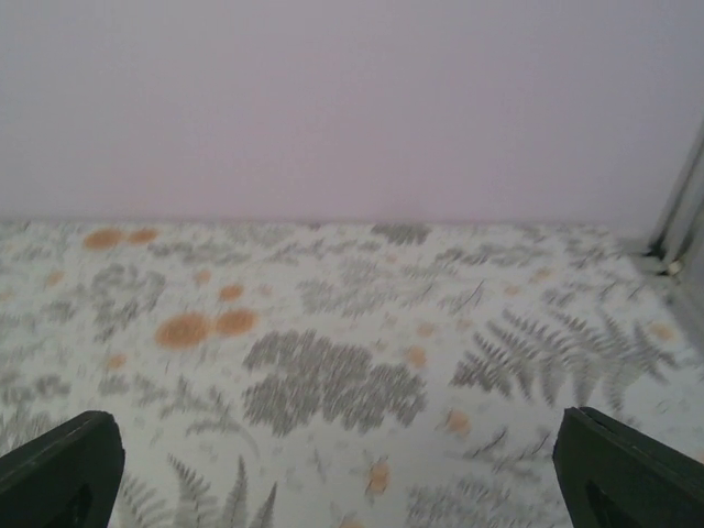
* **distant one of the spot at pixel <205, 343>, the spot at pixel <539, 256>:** The spot at pixel <539, 256>.
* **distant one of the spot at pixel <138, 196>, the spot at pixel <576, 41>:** The spot at pixel <138, 196>.
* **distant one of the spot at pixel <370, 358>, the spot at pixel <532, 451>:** The spot at pixel <370, 358>.
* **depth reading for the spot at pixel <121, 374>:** 0.32 meters.
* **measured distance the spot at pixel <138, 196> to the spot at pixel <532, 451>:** 0.42 meters.
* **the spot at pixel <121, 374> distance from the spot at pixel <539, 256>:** 0.36 meters.
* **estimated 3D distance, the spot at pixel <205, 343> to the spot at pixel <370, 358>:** 0.12 meters.
